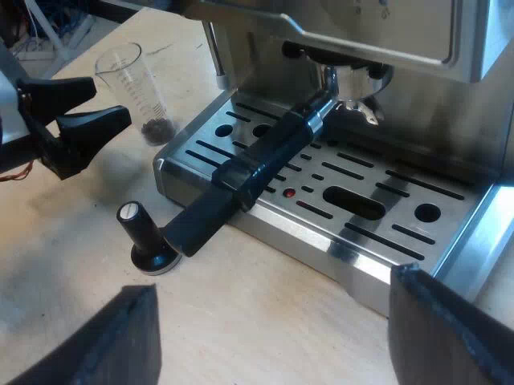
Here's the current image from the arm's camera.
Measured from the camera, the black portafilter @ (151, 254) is forty-seven centimetres away.
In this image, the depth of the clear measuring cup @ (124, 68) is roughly fifty-one centimetres.
